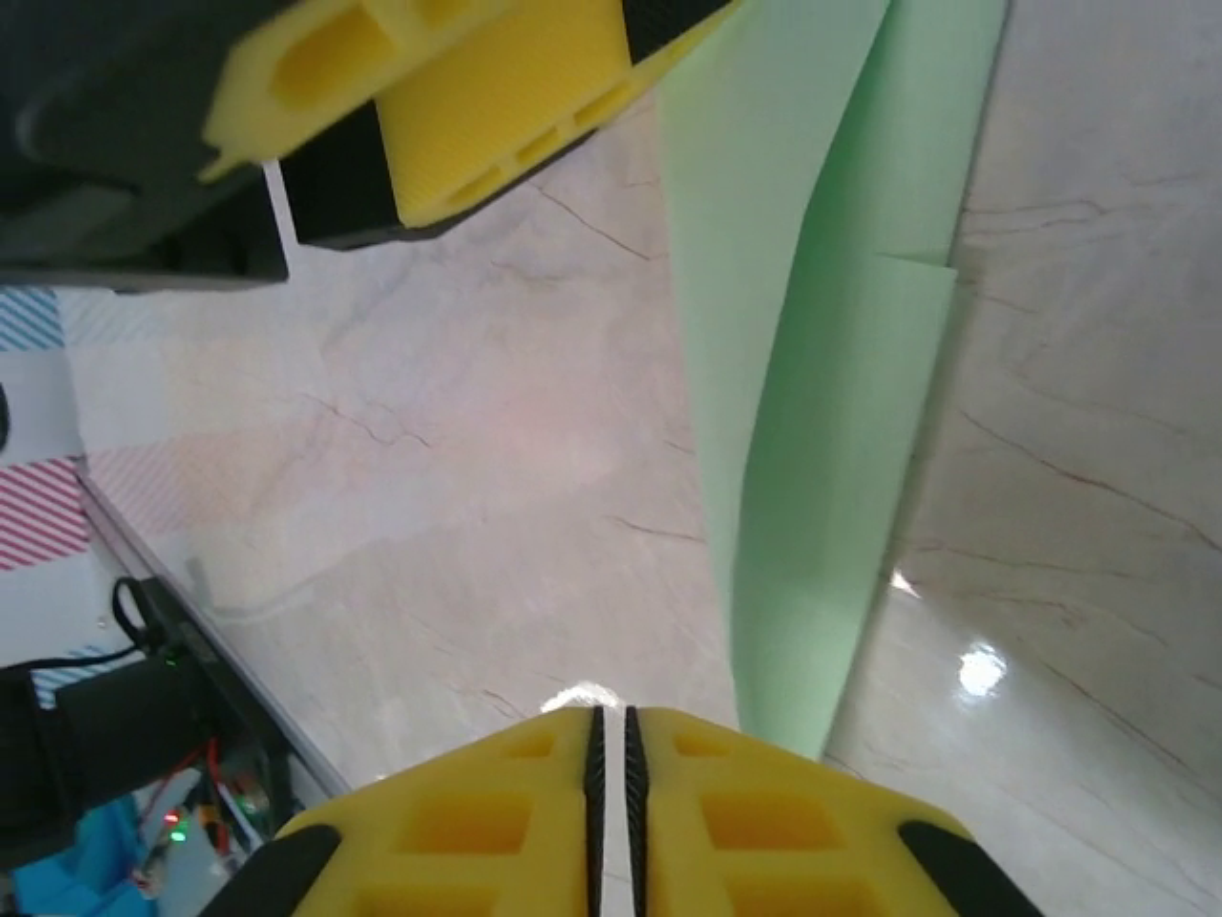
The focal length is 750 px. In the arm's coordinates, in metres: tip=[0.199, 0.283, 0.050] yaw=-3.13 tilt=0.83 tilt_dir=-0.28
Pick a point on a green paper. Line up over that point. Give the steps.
Green paper: at (821, 123)
Going straight down, the gripper lands at: (799, 634)
Gap right in the picture ≈ 0.000 m
Gap up in the picture ≈ 0.076 m
Picture right, in the arm's axes = (cos(yaw), sin(yaw)) = (cos(-3.13), sin(-3.13)) = (-1.000, -0.012)
Picture up, in the arm's axes = (-sin(yaw), cos(yaw)) = (0.012, -1.000)
Move = gap right × picture right + gap up × picture up = 0.000 × (-1.000, -0.012) + 0.076 × (0.012, -1.000) = (0.001, -0.076) m
Goal = tip + move = (0.199, 0.283) + (0.001, -0.076) = (0.200, 0.207) m
Distance to move = √(0.001² + (-0.076)²) = 0.076 m
Lined up to begin with (within 0.02 m)? 0.076 ≥ 0.02, so no
